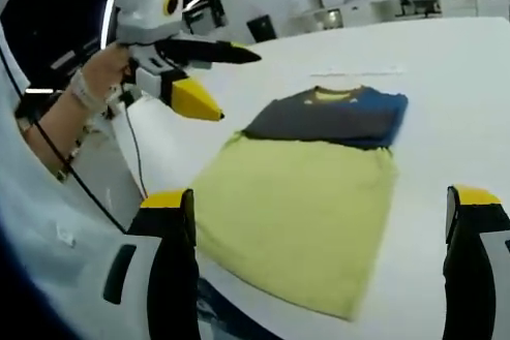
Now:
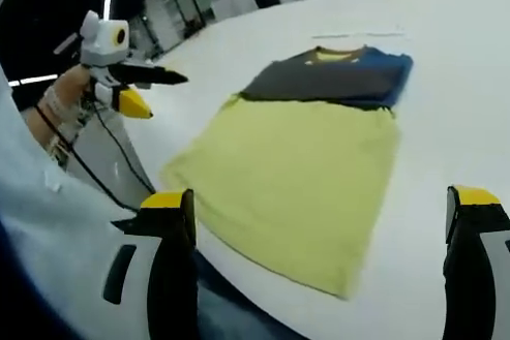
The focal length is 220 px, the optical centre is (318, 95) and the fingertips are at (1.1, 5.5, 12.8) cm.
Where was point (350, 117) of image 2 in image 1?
[349, 157]
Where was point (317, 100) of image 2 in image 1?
[317, 140]
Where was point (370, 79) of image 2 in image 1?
[368, 119]
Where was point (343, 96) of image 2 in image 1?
[343, 137]
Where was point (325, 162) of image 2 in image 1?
[328, 200]
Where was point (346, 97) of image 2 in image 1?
[345, 138]
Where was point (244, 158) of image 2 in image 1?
[249, 196]
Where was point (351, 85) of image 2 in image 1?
[350, 125]
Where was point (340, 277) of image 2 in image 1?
[345, 301]
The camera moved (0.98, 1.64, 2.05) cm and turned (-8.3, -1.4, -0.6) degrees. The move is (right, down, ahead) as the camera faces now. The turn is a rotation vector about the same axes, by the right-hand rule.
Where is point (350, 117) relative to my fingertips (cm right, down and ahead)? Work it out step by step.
Same point in image 1: (349, 157)
Lens distortion: small
With the camera's turn undone = (349, 157) rotated by (8.3, 1.4, 0.6) degrees = (353, 124)
Shift in y = 124 - 117 = 7 px, too small to triangulate
Depth ≈ 31.9 cm
Right of the camera = (x - centre x) · depth / focal length = (350 - 318) · 31.9 / 220 = 4.6 cm
Down from the camera = (y - centre y) · depth / focal length = (117 - 95) · 31.9 / 220 = 3.2 cm
From the fingertips = (right, down, depth) - fingertips = (4.6, 3.2, 31.9) - (1.1, 5.5, 12.8) = (3.5, -2.3, 19.1) cm
Is that point where the fingertips would close? no
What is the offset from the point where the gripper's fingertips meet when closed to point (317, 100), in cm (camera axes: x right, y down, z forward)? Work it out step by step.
Same point in image 1: (317, 140)
Lens distortion: small
With the camera's turn undone = (317, 140) rotated by (8.3, 1.4, 0.6) degrees = (322, 108)
Shift in y = 108 - 100 = 8 px, too small to triangulate
Depth ≈ 37.7 cm
Right of the camera = (x - centre x) · depth / focal length = (317 - 318) · 37.7 / 220 = -0.2 cm
Down from the camera = (y - centre y) · depth / focal length = (100 - 95) · 37.7 / 220 = 0.9 cm
From the fingertips = (right, down, depth) - fingertips = (-0.2, 0.9, 37.7) - (1.1, 5.5, 12.8) = (-1.3, -4.6, 24.9) cm
Is that point where the fingertips would close? no
